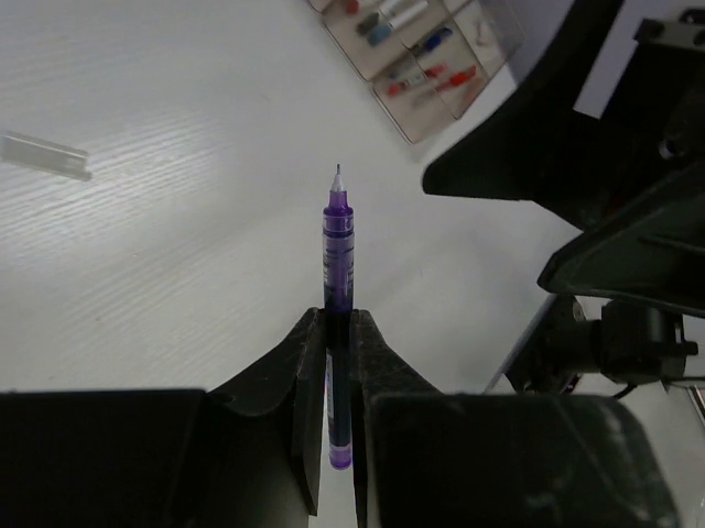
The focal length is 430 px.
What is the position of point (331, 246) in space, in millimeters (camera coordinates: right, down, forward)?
(-7, -7, 128)

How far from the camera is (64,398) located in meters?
0.034

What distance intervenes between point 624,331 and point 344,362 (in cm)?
40.6

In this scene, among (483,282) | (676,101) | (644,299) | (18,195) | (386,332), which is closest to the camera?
(644,299)

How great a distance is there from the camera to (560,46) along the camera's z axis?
0.644 ft

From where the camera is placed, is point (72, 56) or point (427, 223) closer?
point (72, 56)

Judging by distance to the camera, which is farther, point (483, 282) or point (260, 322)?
point (483, 282)

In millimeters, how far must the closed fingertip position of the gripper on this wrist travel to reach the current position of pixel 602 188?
144

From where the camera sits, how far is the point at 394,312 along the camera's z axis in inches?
15.38

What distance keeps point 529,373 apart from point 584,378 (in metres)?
0.140

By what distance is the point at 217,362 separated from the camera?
284mm

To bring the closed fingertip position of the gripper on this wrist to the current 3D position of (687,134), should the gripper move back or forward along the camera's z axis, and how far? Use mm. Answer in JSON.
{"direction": "forward", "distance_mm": 24}

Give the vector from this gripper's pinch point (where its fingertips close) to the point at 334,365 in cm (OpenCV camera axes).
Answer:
(-0.1, 1.4, -1.2)

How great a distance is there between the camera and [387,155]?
42.7 cm

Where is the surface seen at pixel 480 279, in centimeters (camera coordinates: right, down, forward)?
(13.9, 1.1, 48.0)

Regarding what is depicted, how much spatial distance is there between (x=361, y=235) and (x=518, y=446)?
0.356 metres

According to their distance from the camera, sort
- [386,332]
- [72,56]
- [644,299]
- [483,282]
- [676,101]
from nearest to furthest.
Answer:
[644,299] < [676,101] < [72,56] < [386,332] < [483,282]

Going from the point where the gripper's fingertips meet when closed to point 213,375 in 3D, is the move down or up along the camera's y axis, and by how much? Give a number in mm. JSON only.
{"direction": "down", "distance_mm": 53}

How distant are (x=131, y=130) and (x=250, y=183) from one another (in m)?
0.086

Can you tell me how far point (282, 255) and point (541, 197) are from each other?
18.8cm

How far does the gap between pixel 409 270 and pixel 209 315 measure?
7.75 inches

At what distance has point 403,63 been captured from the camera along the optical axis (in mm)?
442

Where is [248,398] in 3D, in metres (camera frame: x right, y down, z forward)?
(-0.018, 0.022, 0.073)

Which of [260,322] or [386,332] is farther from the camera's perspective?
[386,332]

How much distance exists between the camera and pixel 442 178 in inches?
7.74

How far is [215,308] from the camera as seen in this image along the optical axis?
0.291 metres

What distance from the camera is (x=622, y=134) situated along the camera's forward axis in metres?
0.195
